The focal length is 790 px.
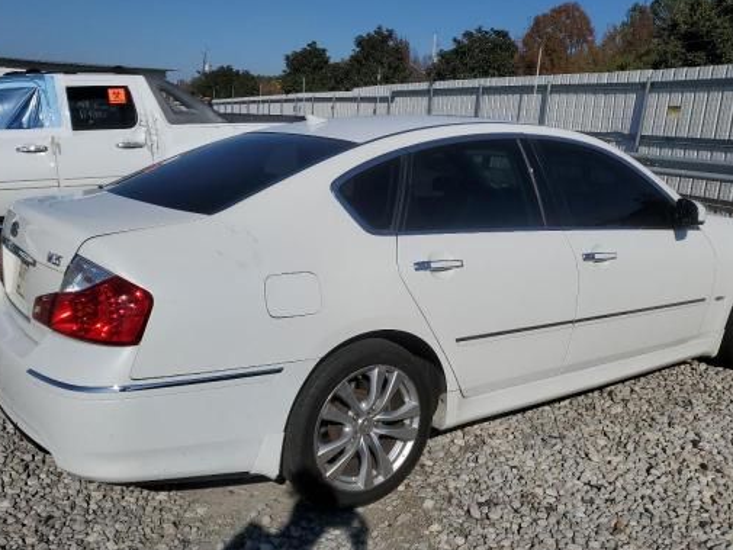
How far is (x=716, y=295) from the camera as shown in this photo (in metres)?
4.72

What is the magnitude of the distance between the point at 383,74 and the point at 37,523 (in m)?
52.0

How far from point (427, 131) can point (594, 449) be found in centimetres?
182

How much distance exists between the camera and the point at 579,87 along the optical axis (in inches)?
702

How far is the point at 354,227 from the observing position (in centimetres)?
327

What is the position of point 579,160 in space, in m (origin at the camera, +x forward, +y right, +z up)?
(4.20, 1.13, 0.61)

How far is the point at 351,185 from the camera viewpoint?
11.1 feet

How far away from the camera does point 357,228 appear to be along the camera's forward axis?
3276 mm

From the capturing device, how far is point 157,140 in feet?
27.1

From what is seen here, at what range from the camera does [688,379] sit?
199 inches

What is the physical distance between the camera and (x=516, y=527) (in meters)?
3.30

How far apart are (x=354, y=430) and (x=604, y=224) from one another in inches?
70.8

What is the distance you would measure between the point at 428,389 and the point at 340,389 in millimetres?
467

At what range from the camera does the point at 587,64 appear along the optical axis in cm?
5102

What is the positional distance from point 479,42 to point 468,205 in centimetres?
4060

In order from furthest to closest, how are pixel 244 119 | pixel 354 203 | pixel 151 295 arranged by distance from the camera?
pixel 244 119
pixel 354 203
pixel 151 295

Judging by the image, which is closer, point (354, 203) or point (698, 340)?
point (354, 203)

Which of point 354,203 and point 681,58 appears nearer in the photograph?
point 354,203

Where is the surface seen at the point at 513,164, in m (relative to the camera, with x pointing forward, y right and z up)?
(3.93, 0.72, 0.54)

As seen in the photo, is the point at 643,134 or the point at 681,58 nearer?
the point at 643,134

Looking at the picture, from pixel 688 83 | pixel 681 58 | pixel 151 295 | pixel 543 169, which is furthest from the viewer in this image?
pixel 681 58

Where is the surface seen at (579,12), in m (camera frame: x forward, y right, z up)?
(58.97, 15.77, 19.39)

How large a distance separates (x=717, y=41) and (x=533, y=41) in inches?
1166
